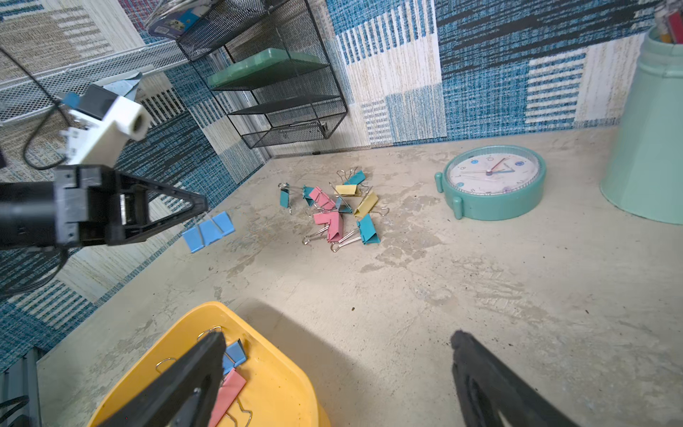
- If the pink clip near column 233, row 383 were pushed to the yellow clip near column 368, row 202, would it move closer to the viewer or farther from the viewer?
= farther
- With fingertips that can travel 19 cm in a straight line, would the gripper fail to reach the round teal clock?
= yes
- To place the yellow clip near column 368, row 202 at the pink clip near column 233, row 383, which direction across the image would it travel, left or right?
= left
